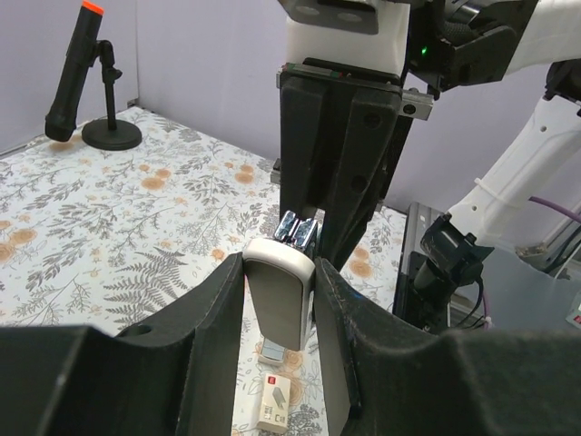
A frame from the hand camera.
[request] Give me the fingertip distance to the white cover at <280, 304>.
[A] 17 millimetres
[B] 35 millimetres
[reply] [A]
